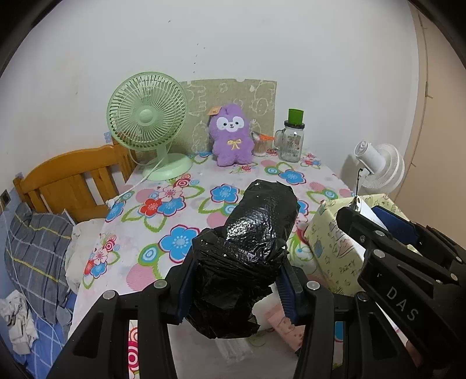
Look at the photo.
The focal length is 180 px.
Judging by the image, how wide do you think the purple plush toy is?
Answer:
0.128 m
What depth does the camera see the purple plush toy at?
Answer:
0.542 m
